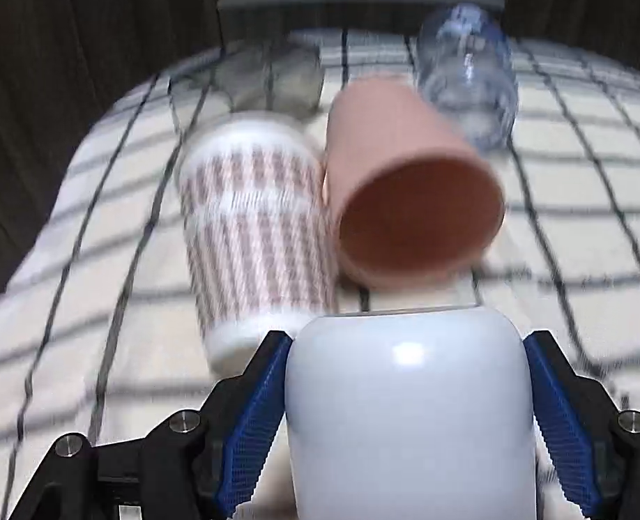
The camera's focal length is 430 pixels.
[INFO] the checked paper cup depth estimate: 150 millimeters
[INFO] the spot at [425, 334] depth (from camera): 93 millimeters
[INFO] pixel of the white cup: [413, 447]
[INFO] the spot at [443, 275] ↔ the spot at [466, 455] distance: 120 millimeters
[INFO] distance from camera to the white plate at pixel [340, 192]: no white plate visible
